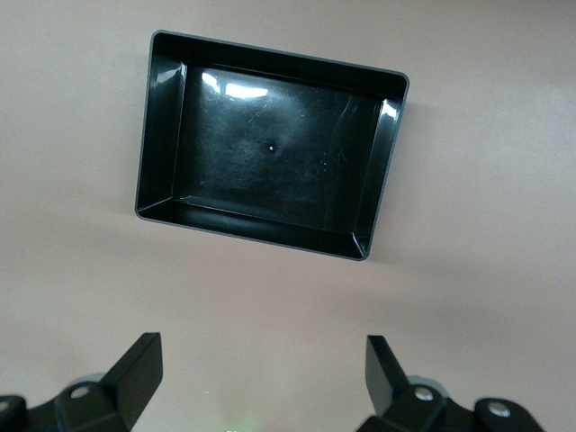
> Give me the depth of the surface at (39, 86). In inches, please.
21.5
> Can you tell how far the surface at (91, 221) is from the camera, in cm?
58.4
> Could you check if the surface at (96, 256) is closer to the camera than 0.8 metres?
Yep
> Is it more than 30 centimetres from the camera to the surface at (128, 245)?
Yep
